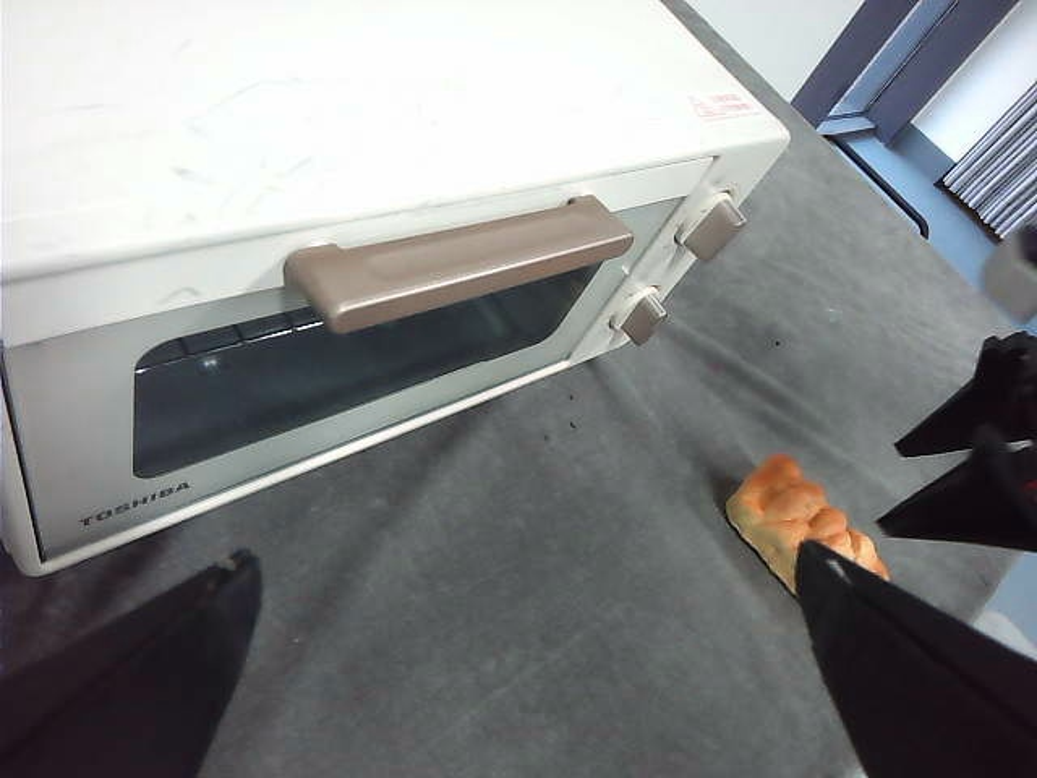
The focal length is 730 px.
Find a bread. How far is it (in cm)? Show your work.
Location: (780, 509)
Edge pixels: (771, 571), (836, 510)
Apparent size = √((836 − 771)² + (571 − 510)²) = 89 px
Real size ≈ 5.6 cm
Depth = focal length × real size / apparent size = 730 × 5.6 / 89 = 45.9 cm
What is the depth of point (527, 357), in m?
0.428
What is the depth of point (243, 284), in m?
0.218
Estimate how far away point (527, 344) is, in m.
0.415
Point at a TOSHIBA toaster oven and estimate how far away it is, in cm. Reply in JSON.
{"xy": [285, 266], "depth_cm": 22.0}
